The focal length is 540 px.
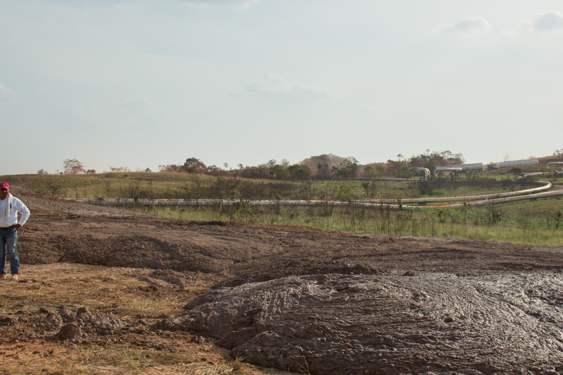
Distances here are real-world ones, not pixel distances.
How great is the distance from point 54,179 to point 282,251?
3566cm

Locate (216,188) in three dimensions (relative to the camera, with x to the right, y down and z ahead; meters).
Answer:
(-3.58, 0.14, 31.54)

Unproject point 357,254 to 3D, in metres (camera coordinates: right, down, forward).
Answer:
(1.63, 1.42, 11.20)

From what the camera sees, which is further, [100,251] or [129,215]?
[129,215]

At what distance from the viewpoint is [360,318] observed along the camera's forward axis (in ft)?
19.3

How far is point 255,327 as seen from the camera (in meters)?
6.41

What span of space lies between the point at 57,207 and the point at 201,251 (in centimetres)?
1270

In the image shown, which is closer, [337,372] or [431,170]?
[337,372]

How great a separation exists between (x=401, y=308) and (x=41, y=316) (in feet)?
15.0

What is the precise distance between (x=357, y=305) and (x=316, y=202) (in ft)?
68.2

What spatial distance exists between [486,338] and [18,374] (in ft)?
15.0

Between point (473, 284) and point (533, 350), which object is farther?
point (473, 284)

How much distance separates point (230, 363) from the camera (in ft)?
18.9

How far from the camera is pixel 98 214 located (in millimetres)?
20146

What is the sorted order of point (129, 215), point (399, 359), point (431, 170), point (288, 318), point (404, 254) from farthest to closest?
point (431, 170), point (129, 215), point (404, 254), point (288, 318), point (399, 359)

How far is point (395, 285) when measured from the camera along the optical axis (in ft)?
21.7

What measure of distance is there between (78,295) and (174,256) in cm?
297

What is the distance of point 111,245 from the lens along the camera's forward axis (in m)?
12.1

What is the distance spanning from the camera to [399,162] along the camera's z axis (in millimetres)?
71614

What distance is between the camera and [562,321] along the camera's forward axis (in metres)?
5.73

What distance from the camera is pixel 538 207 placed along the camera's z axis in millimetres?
32996

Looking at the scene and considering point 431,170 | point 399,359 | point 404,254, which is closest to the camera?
point 399,359

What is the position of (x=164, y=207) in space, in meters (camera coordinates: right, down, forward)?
(-5.20, 0.99, 25.32)
